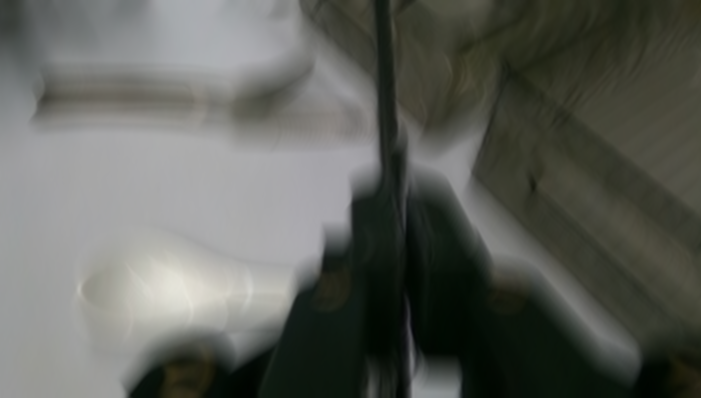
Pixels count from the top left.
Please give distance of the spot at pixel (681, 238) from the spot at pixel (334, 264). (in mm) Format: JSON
{"estimate_mm": 120}
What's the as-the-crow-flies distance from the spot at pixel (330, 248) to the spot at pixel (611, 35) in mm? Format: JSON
{"estimate_mm": 202}
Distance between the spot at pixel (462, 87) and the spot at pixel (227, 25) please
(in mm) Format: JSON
{"estimate_mm": 193}
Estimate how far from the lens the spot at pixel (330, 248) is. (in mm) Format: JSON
{"estimate_mm": 86}
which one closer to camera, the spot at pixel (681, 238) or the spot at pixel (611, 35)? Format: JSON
{"estimate": "spot at pixel (681, 238)"}
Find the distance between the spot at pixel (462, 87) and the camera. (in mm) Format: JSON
{"estimate_mm": 221}
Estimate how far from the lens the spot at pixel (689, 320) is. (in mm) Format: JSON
{"estimate_mm": 192}
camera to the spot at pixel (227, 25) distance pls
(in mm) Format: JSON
{"estimate_mm": 320}
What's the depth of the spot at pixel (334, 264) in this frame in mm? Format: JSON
{"estimate_mm": 81}
